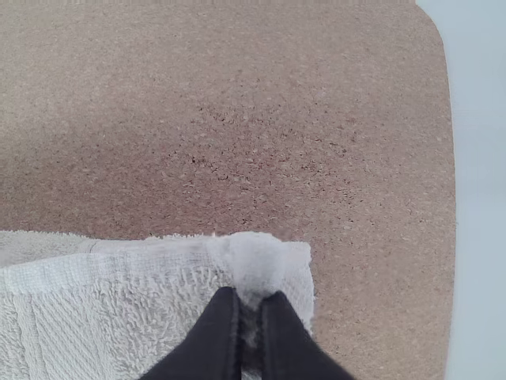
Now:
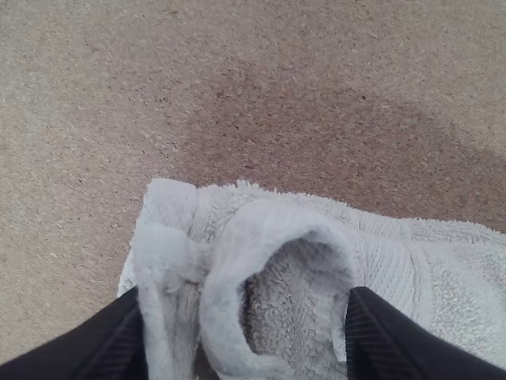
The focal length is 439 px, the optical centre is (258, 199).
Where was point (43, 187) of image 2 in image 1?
out of view
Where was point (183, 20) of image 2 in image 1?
out of view
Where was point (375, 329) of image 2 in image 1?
on the gripper
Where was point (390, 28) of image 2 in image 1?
out of view
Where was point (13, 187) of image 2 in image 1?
out of view
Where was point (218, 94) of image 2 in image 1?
out of view
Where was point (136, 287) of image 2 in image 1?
on the gripper
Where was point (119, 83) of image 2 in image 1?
out of view
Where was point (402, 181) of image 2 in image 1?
out of view
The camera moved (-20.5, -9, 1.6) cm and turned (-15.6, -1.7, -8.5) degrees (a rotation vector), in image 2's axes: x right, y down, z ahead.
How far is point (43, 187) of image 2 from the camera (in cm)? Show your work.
Match in image 1: out of view, so can't triangulate
Depth by eye ~ 15.3 cm
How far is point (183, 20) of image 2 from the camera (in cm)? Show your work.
Match in image 1: out of view, so can't triangulate
Depth by eye ~ 15.3 cm
